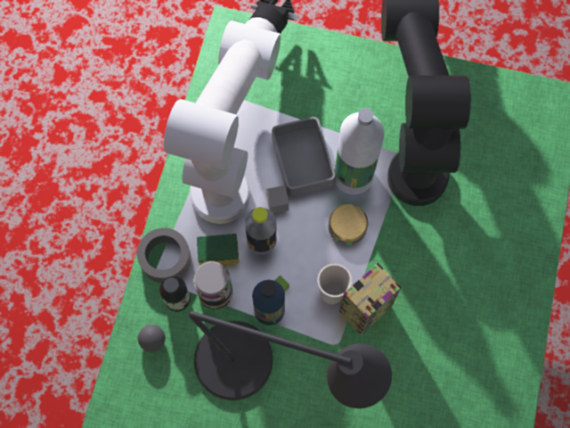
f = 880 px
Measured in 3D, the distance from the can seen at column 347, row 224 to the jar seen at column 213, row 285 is 0.3 meters.
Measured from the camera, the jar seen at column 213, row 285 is 1.8 meters away.
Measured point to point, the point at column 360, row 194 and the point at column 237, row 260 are 0.3 meters apart.
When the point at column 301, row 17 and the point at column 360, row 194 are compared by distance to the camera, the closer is the point at column 360, row 194.
